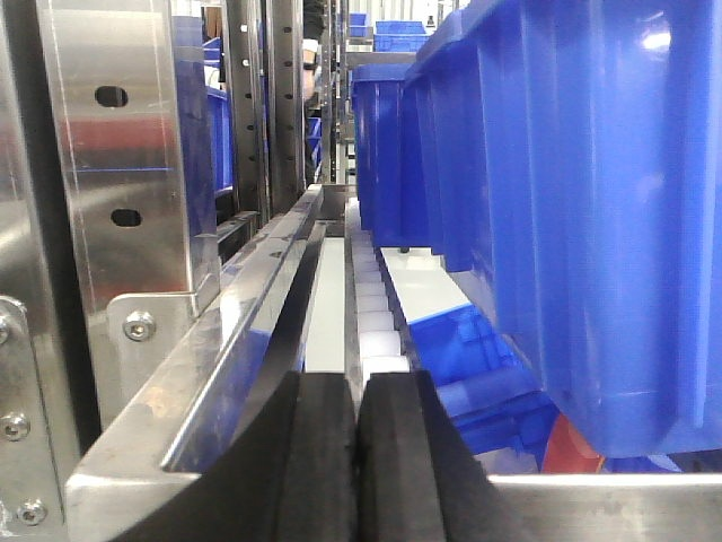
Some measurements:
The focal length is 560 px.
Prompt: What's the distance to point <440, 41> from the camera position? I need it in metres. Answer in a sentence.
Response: In camera coordinates, point <440, 41> has a depth of 0.304 m.

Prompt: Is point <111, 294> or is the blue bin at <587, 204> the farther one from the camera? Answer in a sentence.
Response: In terms of distance to the camera, between point <111, 294> and the blue bin at <587, 204> the larger belongs to point <111, 294>.

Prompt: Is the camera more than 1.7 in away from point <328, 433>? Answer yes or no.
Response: yes

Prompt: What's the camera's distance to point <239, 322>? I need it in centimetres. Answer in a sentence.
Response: The distance from the camera to point <239, 322> is 23.9 cm.

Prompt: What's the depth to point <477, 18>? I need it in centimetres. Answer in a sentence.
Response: In this image, the depth of point <477, 18> is roughly 24.3 cm.

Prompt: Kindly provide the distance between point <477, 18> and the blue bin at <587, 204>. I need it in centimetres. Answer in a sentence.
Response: The real-world distance between point <477, 18> and the blue bin at <587, 204> is approximately 10.5 cm.

